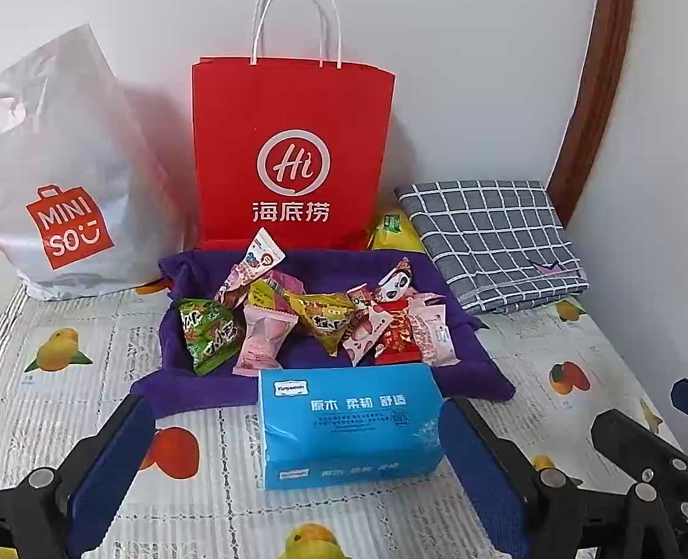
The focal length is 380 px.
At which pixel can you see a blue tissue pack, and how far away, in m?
[348,431], 0.266 m

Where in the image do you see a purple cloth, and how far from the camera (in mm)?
(473, 379), 373 mm

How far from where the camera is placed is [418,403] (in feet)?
0.971

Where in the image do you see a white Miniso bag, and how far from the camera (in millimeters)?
[59, 184], 297 millimeters

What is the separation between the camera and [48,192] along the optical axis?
300 mm

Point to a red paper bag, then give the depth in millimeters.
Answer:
(291, 153), 409 millimeters

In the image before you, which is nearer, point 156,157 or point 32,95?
point 32,95

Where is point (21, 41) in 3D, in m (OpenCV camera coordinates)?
(-0.401, -0.324, 0.273)

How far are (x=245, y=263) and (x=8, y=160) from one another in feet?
0.938

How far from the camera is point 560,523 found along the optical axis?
0.056m

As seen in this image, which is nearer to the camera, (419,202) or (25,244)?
(25,244)

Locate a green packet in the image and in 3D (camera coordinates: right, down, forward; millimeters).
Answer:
(209, 333), at (-128, 52, 341)

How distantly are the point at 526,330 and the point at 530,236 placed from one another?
0.678 ft

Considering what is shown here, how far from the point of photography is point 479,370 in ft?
1.217

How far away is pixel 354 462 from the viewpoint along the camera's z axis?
0.858 ft

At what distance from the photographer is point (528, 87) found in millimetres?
551

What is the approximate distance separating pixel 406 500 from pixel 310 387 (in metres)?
0.132

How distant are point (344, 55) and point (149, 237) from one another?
352 mm

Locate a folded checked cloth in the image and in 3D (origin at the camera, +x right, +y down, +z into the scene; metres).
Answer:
(492, 239), at (0.244, -0.067, 0.580)

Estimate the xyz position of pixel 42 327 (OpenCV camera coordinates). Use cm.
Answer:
(-35.9, 5.5, 34.2)

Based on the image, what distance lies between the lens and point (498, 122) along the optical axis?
1.912 feet

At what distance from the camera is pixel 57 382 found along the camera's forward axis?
0.295 m

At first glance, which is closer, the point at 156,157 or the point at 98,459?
the point at 98,459
